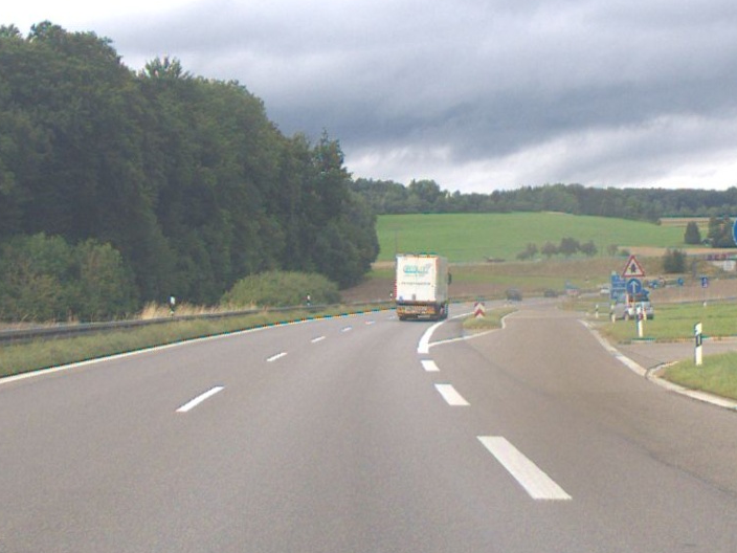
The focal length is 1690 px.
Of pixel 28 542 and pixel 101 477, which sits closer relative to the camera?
pixel 28 542

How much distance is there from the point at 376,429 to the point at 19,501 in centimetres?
760

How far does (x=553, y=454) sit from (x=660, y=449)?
1316 millimetres

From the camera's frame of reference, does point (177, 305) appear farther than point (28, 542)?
Yes

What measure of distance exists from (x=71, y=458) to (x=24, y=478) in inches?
71.3

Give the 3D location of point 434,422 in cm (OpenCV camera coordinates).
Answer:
(83, 172, 2088)

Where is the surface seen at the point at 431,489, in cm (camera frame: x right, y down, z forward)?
(51, 163, 1355)

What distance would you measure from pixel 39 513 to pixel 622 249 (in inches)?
2617

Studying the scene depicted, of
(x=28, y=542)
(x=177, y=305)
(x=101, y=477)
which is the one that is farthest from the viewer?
(x=177, y=305)

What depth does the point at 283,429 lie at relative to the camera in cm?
1918

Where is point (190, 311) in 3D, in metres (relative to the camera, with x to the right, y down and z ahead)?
(-6.87, 1.28, 65.10)

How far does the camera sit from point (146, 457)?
52.3ft

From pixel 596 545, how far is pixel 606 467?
493cm

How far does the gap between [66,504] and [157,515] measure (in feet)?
2.99

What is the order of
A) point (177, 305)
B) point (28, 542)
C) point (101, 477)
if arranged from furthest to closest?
point (177, 305) → point (101, 477) → point (28, 542)

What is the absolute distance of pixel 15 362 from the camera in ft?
104

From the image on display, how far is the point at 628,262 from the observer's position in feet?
250

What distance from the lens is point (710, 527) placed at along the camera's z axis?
449 inches

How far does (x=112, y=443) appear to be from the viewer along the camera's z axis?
1720 cm

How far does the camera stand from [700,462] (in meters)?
15.8

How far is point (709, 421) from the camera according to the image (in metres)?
21.1

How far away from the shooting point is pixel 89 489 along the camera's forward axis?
1317 centimetres
